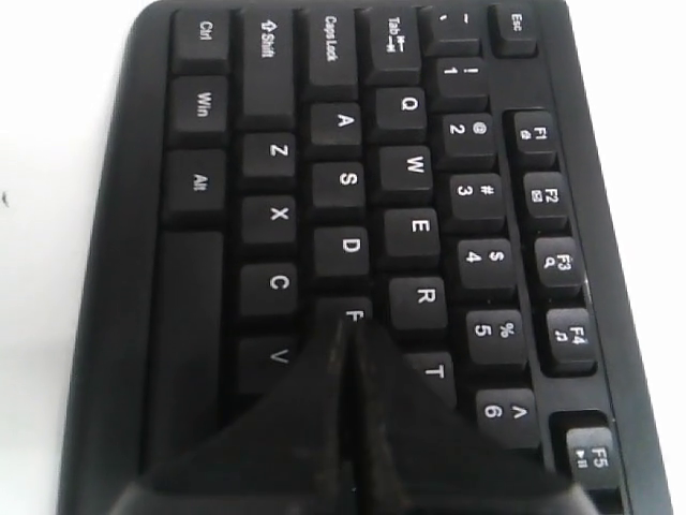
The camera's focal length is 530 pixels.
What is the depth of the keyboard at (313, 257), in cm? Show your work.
Actual size ~ 14.3 cm
Opposite edges: (89, 257), (619, 257)
Size in the image = 619 - 89 = 530 px
Depth = focal length * actual size / size in the image = 530 * 14.3 / 530 = 14.3 cm
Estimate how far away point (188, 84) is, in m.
0.153
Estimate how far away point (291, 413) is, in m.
0.075
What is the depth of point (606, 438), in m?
0.126
